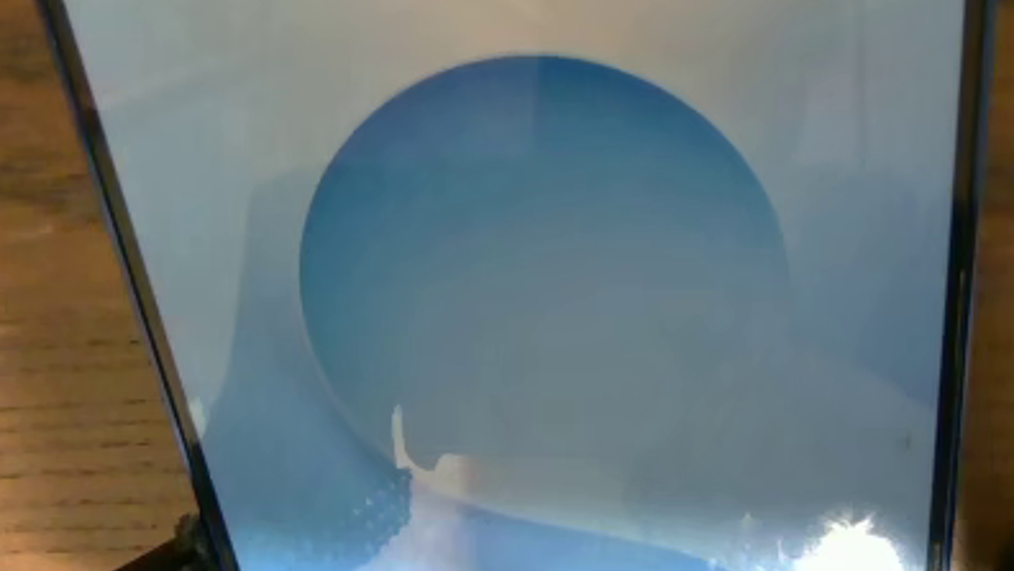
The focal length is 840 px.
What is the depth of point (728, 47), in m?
0.071
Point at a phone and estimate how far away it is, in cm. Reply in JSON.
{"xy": [526, 80], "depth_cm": 7.2}
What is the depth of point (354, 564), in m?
0.091
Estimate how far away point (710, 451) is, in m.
0.086
